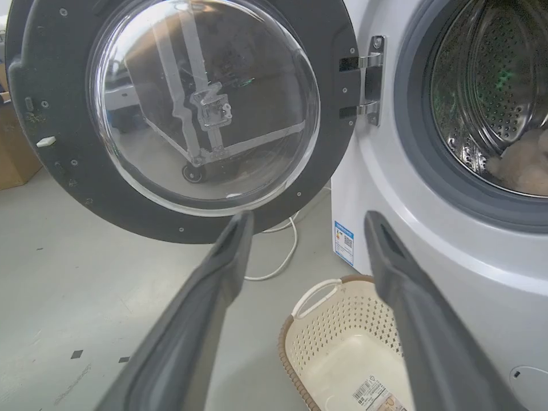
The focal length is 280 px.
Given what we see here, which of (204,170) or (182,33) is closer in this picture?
(182,33)

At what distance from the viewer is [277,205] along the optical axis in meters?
0.492

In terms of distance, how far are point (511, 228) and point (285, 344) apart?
0.373 meters

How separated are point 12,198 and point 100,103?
58.06 inches

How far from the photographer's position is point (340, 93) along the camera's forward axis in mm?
431

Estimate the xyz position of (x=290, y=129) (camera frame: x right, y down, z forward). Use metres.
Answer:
(0.024, -0.109, 0.399)

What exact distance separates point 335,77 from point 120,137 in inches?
12.26

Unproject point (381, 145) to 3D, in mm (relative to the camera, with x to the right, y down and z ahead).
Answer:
(194, -110, 493)

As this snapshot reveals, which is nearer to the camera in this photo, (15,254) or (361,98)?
(361,98)

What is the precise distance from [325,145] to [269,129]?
115 millimetres

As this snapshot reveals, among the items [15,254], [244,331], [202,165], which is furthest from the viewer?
[15,254]

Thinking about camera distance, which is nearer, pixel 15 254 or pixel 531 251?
pixel 531 251

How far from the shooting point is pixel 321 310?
0.520 m

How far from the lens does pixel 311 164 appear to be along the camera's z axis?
47.0 centimetres

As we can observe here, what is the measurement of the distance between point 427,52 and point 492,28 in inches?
14.09

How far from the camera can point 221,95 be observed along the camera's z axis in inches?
14.26

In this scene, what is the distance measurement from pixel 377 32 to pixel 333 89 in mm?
116

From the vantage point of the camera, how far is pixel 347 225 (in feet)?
2.145

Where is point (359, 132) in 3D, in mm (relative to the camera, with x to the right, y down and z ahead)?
(160, -138, 514)

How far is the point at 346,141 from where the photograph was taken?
1.565ft

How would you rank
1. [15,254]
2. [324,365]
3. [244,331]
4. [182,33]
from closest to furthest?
1. [182,33]
2. [324,365]
3. [244,331]
4. [15,254]

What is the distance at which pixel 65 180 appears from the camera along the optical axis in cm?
38.9

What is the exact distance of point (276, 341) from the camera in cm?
61.3
